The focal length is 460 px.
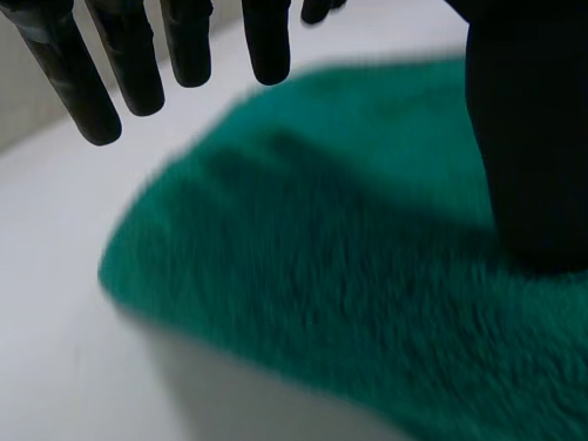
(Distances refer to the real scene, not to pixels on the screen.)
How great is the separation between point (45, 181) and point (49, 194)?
0.045 m

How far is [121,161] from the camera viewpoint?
1.293 feet

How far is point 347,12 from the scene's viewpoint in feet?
1.671

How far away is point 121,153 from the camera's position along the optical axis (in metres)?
0.413

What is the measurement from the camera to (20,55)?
1.921ft

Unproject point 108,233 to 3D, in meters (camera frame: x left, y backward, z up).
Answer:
(0.122, -0.297, -0.009)

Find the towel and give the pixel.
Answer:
(346, 299)

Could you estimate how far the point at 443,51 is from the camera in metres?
0.335

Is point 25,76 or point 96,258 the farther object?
point 25,76

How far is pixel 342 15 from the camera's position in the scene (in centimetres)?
50.4

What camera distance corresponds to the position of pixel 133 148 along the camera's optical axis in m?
0.411

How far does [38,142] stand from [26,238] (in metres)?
0.298

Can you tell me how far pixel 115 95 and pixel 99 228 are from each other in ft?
1.222

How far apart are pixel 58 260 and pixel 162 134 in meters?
0.160

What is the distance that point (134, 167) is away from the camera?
1.224 ft

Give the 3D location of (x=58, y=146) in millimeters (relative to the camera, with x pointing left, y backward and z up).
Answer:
(274, -524, 87)
